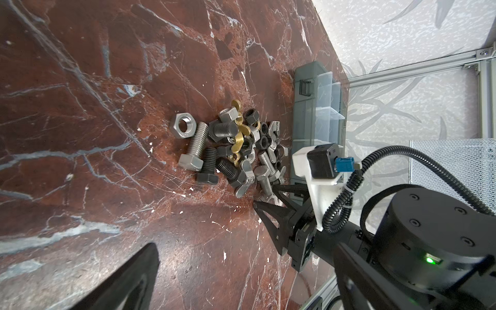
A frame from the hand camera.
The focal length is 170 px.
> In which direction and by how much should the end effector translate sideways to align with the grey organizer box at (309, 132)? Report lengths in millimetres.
right: 125 millimetres
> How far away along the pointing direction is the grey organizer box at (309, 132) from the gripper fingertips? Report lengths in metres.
0.26 metres
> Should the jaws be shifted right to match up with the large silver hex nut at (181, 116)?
no
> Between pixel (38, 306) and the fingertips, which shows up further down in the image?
pixel (38, 306)
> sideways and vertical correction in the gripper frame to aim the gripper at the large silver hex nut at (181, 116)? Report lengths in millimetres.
left: 66 millimetres; up: 40 millimetres
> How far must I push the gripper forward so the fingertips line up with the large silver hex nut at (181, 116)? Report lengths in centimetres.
11 centimetres
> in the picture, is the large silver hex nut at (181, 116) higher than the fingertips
yes
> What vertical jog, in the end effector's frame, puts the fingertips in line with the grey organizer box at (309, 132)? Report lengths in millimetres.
down: 32 millimetres
